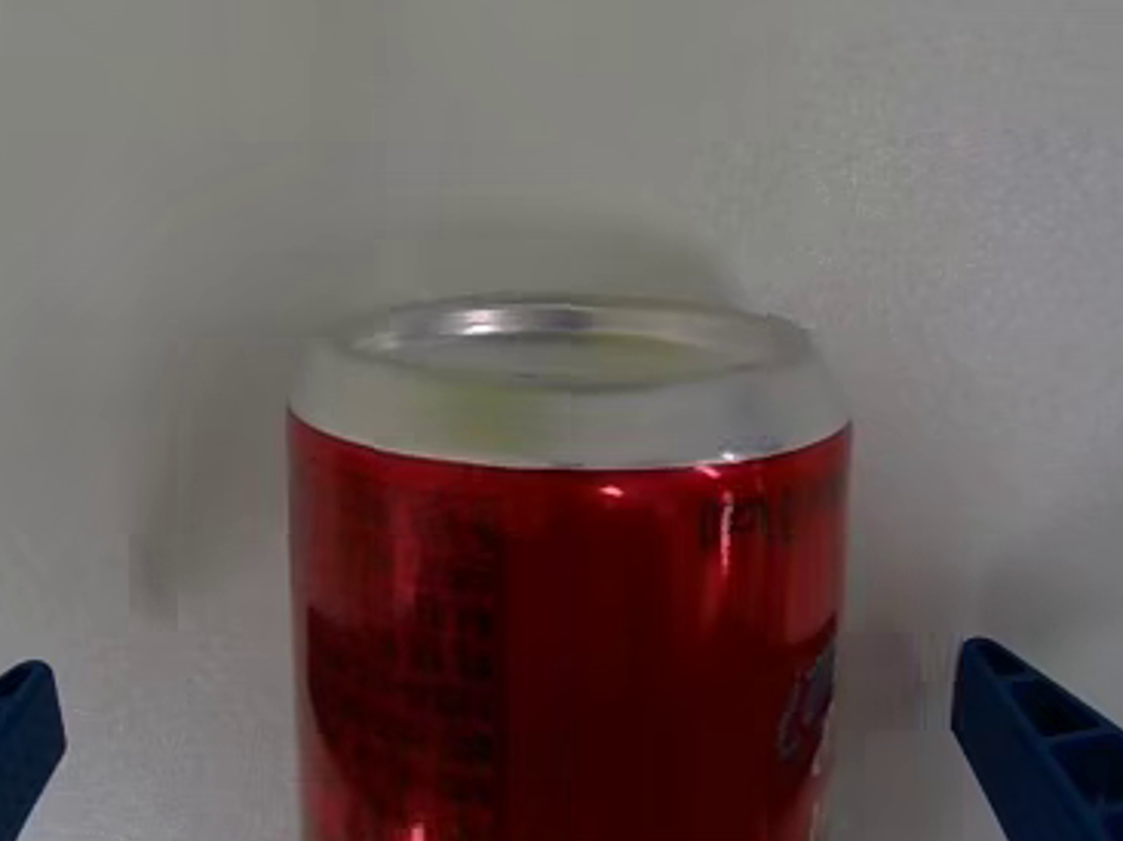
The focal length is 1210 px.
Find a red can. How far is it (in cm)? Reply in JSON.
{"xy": [569, 802], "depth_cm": 9.7}
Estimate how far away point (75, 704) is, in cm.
15.0
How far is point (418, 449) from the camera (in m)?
0.095
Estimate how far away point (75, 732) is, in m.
0.151
